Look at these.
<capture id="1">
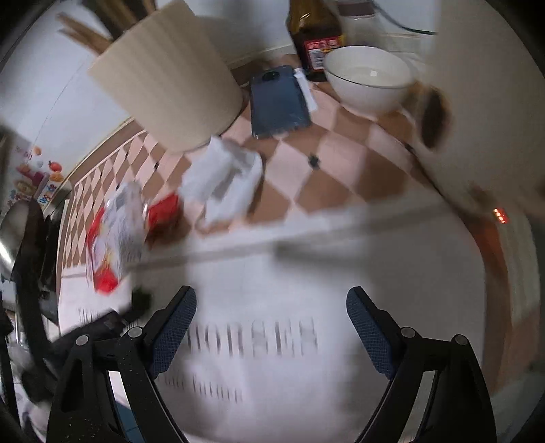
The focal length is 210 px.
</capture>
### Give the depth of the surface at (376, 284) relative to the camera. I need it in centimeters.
16.3 centimeters, roughly.

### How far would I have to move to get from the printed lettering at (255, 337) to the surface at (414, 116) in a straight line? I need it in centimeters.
They're about 30.1 centimeters apart.

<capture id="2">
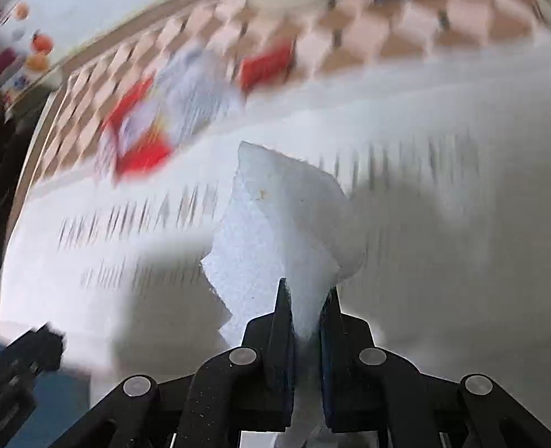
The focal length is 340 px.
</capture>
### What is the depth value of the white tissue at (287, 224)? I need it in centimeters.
Estimated at 11.9 centimeters.

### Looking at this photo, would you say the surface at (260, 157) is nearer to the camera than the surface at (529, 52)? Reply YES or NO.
YES

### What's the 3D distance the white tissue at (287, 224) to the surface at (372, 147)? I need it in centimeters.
Just about 17.0 centimeters.

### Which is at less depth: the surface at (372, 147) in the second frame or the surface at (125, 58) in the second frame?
That's the surface at (372, 147) in the second frame.

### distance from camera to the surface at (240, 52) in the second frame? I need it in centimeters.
Around 38.6 centimeters.

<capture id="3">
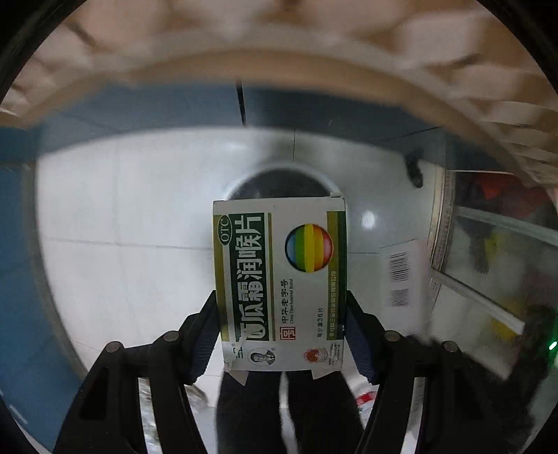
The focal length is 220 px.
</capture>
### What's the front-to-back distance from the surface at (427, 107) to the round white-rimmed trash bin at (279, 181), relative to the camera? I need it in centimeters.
by 32.0 centimeters

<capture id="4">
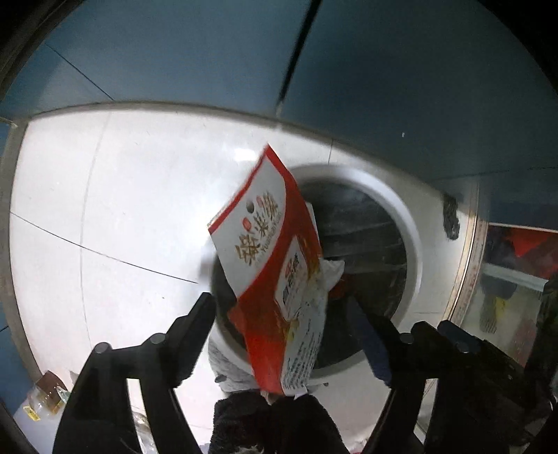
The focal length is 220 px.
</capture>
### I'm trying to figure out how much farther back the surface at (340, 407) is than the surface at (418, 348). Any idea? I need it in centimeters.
Something like 52.7 centimeters.

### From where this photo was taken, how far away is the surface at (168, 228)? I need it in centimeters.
It's 46.0 centimeters away.

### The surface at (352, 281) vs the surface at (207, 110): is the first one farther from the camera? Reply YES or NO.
NO

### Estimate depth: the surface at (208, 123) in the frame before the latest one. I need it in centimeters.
Its depth is about 52.2 centimeters.

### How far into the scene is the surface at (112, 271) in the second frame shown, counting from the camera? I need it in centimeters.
The surface at (112, 271) in the second frame shown sits about 32.8 centimeters away.

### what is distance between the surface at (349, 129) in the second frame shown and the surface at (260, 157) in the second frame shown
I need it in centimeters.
Estimated: 16.7 centimeters.

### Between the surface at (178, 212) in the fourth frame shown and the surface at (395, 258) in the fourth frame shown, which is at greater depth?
The surface at (178, 212) in the fourth frame shown is the more distant one.

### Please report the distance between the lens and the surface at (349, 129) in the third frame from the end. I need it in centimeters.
Looks like 27.7 centimeters.

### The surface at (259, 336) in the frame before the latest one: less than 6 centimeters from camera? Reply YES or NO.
NO

